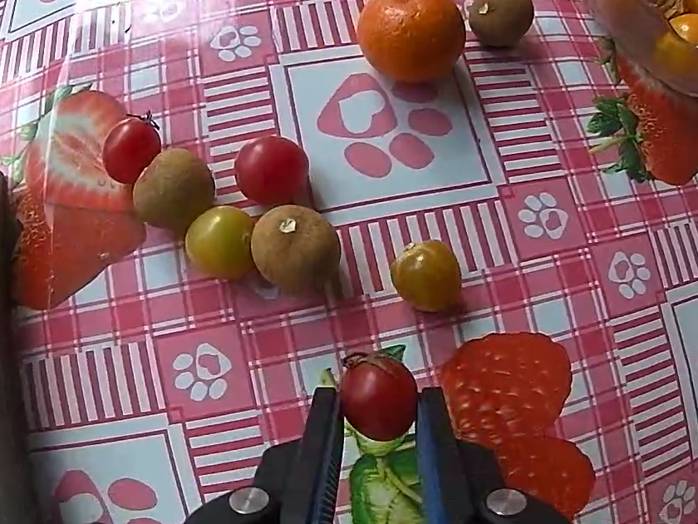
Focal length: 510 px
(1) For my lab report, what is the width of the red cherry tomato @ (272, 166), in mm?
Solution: About 23 millimeters, judging by the image.
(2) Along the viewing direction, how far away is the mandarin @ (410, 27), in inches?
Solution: Maybe 6.1 inches.
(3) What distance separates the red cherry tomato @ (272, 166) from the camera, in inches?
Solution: It's 6.1 inches away.
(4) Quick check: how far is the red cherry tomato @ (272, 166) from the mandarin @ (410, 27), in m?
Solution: Roughly 0.065 meters.
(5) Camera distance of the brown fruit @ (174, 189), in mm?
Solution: That's 144 millimeters.
